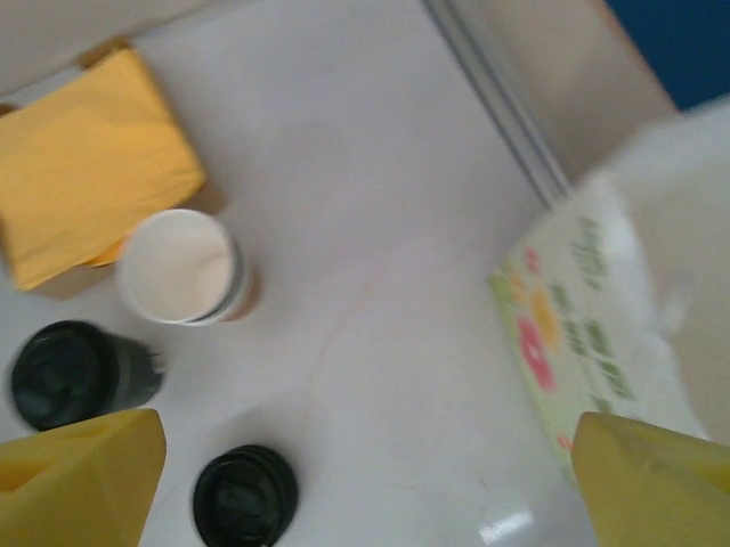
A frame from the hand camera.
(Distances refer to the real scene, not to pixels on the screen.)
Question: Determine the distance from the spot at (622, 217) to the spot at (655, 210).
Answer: Roughly 26.6 cm

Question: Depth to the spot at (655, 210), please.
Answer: Roughly 40.7 cm

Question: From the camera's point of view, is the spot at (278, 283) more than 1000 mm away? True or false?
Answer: False

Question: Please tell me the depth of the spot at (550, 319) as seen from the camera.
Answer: Roughly 28.8 cm

